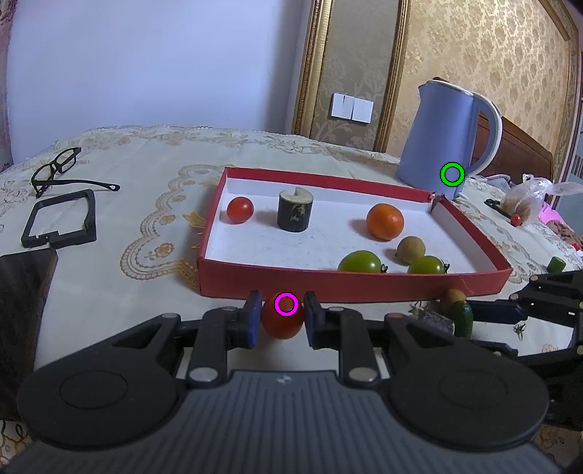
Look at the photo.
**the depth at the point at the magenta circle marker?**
~13.5 cm

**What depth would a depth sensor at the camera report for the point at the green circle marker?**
~45.5 cm

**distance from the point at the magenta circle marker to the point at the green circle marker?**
~48.4 cm

